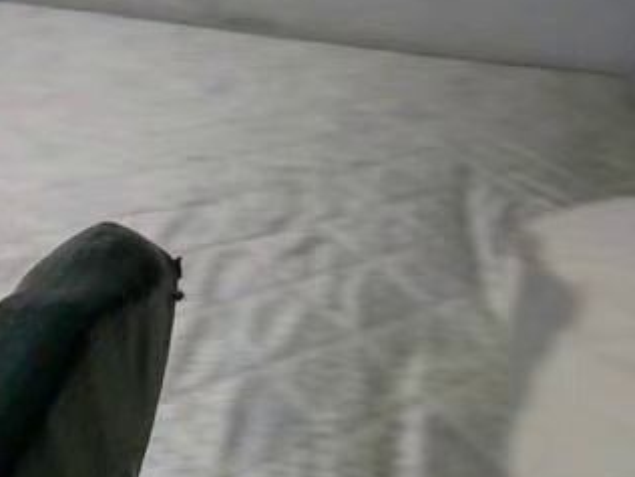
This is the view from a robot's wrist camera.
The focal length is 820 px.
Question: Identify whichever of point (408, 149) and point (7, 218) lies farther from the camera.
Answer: point (408, 149)

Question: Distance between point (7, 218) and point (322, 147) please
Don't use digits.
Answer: forty-one centimetres

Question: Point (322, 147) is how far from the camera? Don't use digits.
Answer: one hundred eleven centimetres

